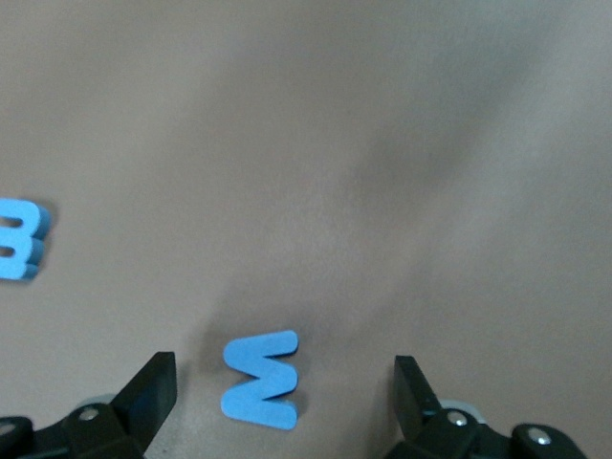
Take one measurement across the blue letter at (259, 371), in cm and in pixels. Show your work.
Actual size ≈ 3.4 cm
Opposite edges: (258, 422), (260, 335)
Size in the image = √((260 - 258)² + (422 - 335)²) = 87 px
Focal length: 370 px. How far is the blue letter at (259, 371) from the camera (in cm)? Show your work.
Distance = focal length × actual size / size in the image = 370 × 3.4 / 87 = 14.5 cm
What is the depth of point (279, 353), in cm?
15.5
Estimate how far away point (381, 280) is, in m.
0.167
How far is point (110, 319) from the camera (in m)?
0.166
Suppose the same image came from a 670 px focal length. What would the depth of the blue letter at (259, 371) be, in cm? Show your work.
Distance = focal length × actual size / size in the image = 670 × 3.4 / 87 = 26.2 cm
